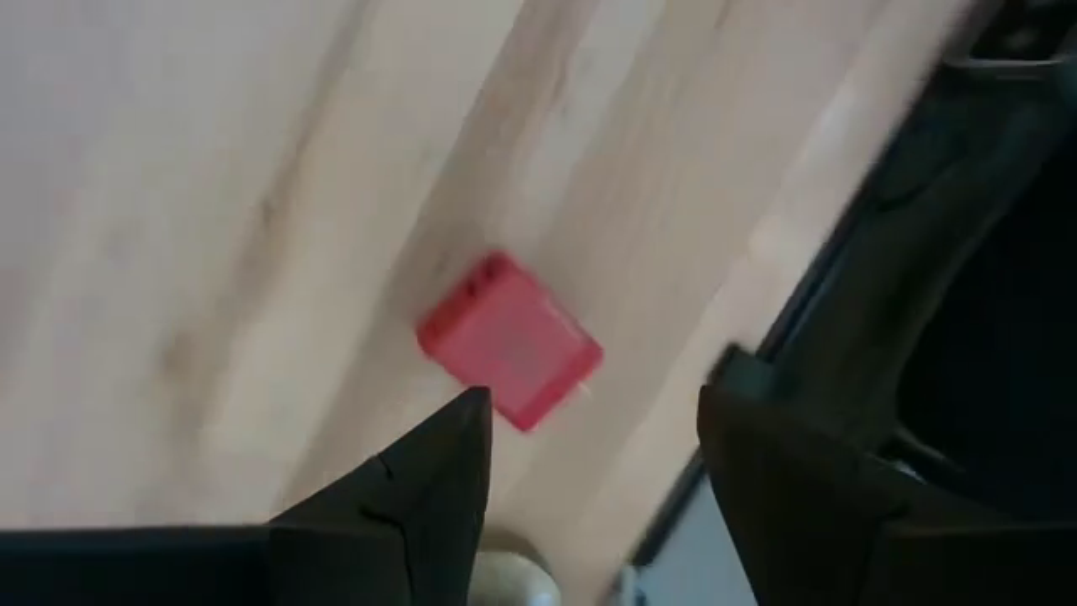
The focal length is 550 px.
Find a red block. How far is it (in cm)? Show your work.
Location: (502, 337)
Edge pixels: (454, 289), (562, 398)
Span in pixels = √((562 − 454)² + (398 − 289)²) = 153 px
Physical span ≈ 5.9 cm
Distance = focal length × physical span ÷ span in pixels = 550 × 5.9 ÷ 153 = 21.2 cm
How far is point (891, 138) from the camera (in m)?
0.27
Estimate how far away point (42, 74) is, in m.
0.15
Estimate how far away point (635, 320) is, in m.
0.25
